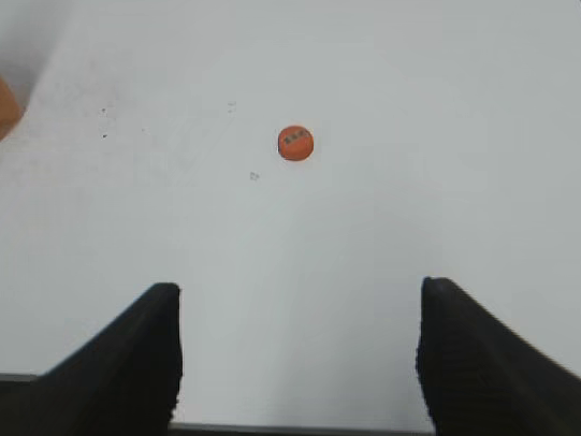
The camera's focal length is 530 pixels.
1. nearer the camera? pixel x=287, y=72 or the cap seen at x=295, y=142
It looks like the cap seen at x=295, y=142 is nearer.
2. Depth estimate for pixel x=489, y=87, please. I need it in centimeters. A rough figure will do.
Its depth is about 46 centimeters.
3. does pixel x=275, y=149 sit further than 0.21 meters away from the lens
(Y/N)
Y
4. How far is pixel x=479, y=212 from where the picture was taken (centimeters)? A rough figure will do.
It's 39 centimeters away.
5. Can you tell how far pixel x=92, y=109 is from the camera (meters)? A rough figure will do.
0.46 meters from the camera.
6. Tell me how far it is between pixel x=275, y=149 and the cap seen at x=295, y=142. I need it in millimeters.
About 25 millimeters.
